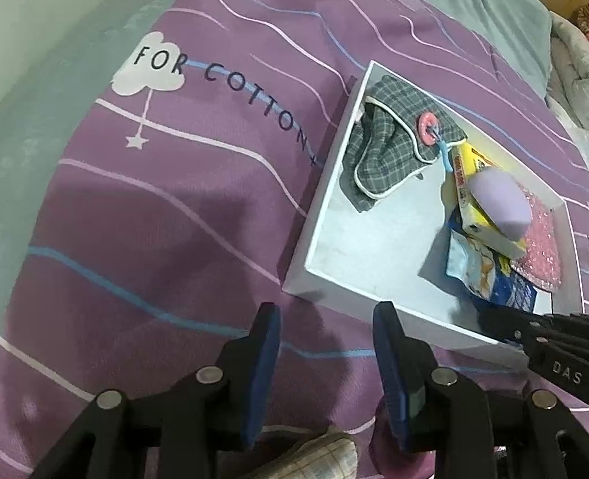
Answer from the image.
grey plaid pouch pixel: (383, 139)
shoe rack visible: 0
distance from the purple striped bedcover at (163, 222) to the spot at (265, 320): 0.063 metres
